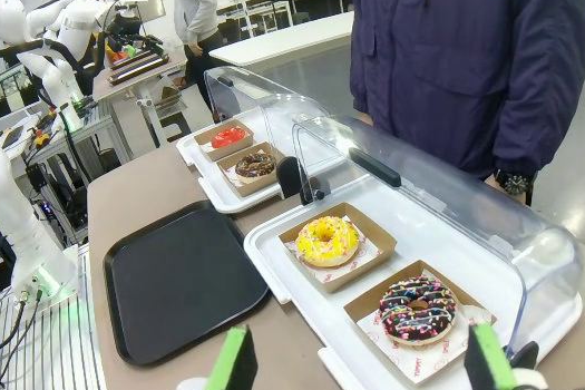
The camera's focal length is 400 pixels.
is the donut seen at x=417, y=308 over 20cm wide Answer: No.
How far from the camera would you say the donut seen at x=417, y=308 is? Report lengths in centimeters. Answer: 46.0cm.
